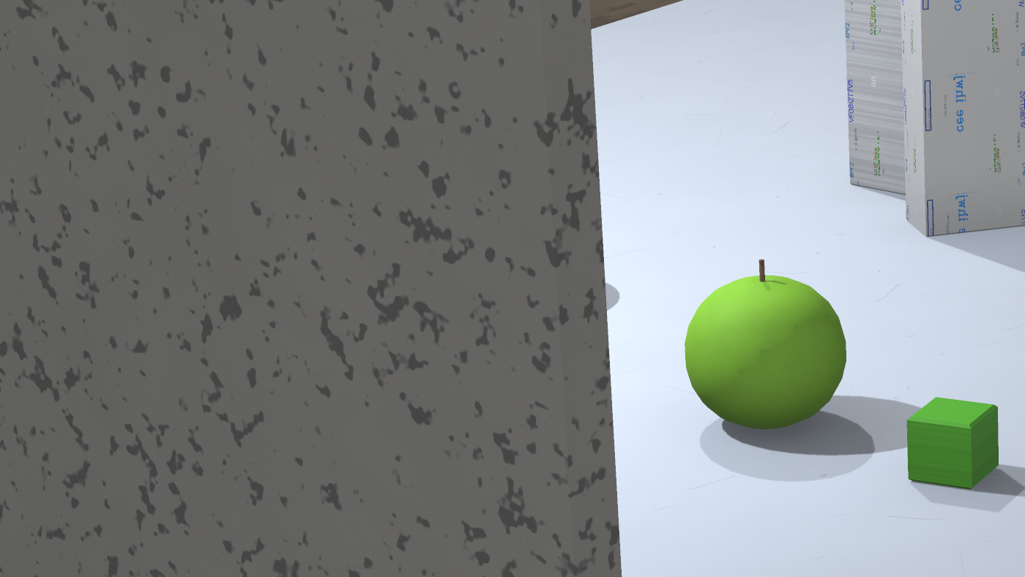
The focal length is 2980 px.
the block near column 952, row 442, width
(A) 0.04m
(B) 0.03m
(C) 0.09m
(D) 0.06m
(A)
